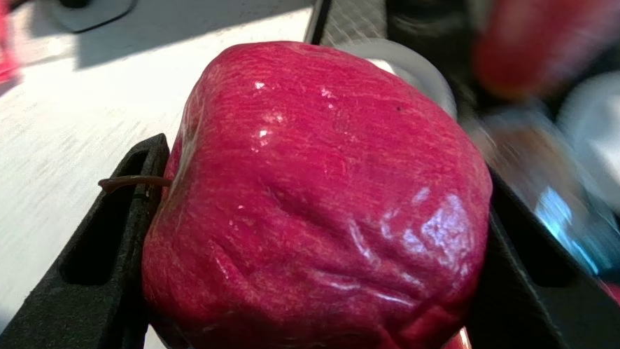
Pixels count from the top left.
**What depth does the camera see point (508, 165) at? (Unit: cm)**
27.8 centimeters

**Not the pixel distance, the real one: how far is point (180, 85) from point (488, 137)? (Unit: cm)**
22.3 centimeters

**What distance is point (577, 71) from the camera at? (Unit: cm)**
32.7 centimeters

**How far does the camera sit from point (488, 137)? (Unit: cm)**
28.6 centimeters

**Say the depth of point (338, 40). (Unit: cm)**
35.6 centimeters

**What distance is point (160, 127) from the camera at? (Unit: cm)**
33.4 centimeters

